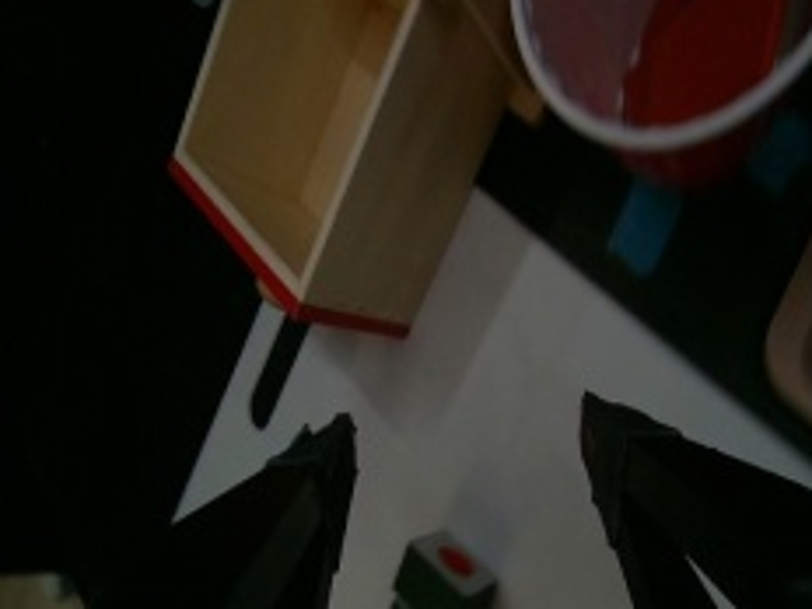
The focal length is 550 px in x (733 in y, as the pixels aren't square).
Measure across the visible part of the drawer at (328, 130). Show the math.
Physical size ≈ 14.5 cm
Opposite edges: (199, 78), (468, 187)
Size in the image = √((468 − 199)² + (187 − 78)²) = 290 px
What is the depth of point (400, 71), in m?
0.222
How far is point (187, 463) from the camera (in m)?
0.405
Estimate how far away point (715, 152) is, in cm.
18.1
